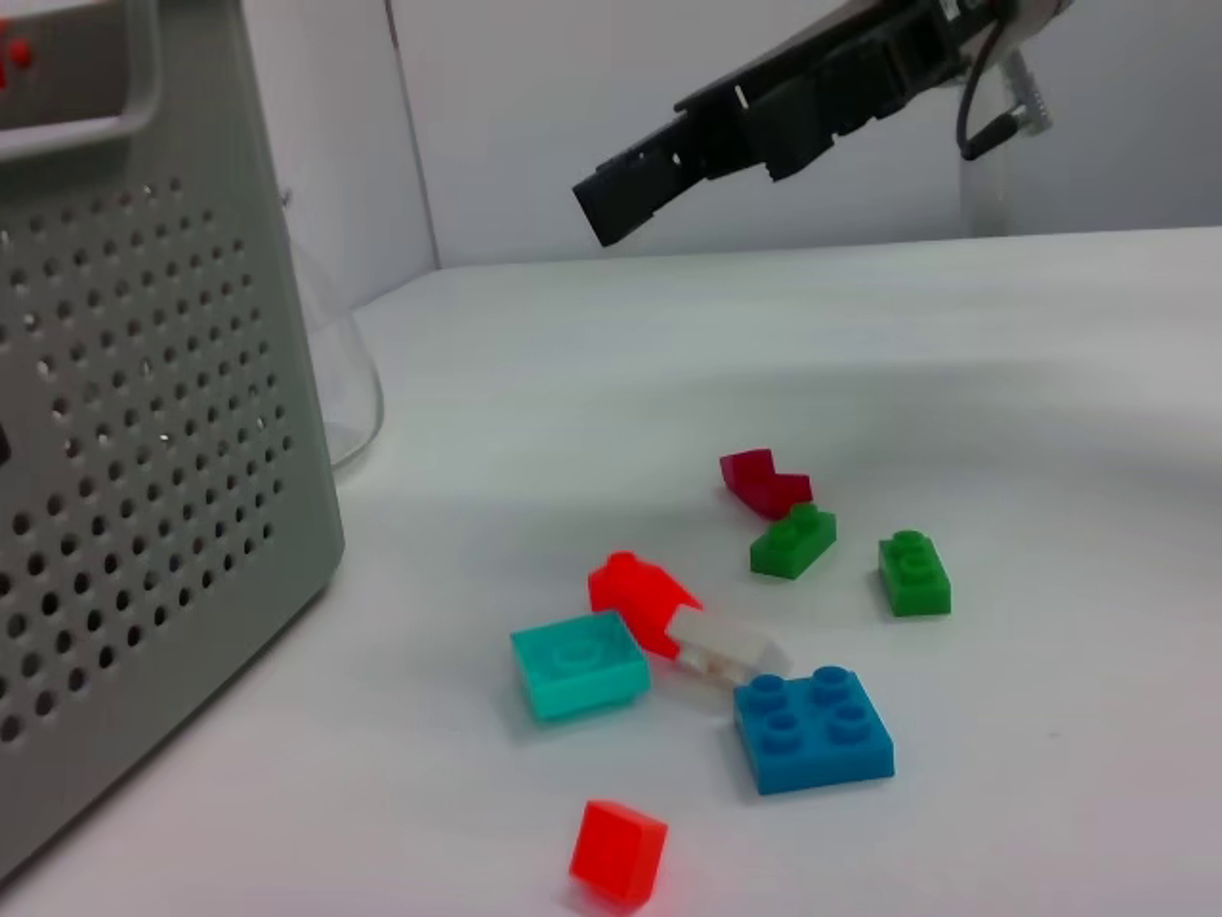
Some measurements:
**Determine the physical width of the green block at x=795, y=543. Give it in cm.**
1.6 centimeters.

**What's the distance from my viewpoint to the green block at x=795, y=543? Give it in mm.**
365 millimeters.

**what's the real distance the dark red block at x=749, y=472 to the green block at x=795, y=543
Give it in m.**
0.063 meters.

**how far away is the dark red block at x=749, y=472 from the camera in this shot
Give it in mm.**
423 millimeters.

